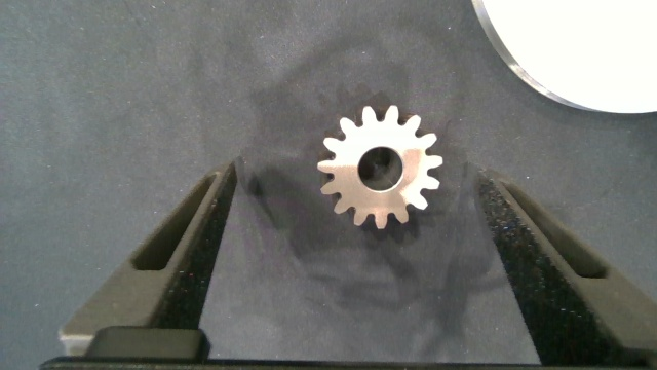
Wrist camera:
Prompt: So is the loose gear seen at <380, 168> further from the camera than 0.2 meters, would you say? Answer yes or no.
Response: No.

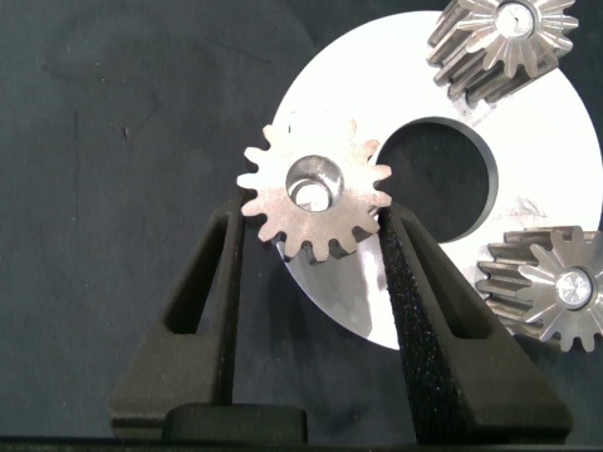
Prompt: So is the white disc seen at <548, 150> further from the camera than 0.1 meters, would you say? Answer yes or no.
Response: Yes.

